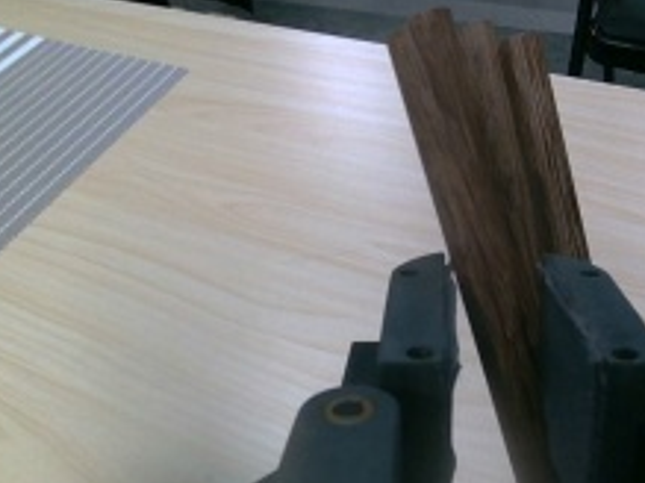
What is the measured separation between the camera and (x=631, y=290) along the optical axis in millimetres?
296

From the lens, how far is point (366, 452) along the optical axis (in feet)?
0.205

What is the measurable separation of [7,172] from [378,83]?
0.252 meters

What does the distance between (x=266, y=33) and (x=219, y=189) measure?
0.558 ft

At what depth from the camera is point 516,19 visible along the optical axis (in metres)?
1.628

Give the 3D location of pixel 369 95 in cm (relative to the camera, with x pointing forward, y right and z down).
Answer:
(44.2, 3.4, -9.9)

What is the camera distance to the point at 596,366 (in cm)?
6.8

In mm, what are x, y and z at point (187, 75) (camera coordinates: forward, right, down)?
(501, -96, -122)

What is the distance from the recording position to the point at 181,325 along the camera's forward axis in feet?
1.136

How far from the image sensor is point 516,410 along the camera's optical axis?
0.091m

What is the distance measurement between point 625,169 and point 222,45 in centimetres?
32.0

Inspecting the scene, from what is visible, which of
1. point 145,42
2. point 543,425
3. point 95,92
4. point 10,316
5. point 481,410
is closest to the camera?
point 543,425

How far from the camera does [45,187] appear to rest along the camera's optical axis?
1.462ft

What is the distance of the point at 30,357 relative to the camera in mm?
354

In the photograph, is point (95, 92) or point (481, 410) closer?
point (481, 410)

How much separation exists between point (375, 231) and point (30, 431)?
7.63 inches

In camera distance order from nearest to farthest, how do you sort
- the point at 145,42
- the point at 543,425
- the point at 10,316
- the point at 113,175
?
the point at 543,425 < the point at 10,316 < the point at 113,175 < the point at 145,42

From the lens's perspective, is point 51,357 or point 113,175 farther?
point 113,175

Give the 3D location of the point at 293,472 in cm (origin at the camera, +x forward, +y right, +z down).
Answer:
(6.1, -0.3, 2.2)

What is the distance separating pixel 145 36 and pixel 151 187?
18.2cm

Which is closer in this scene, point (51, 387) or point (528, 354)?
point (528, 354)

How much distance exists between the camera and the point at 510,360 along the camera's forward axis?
0.090 m

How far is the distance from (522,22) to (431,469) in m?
1.726
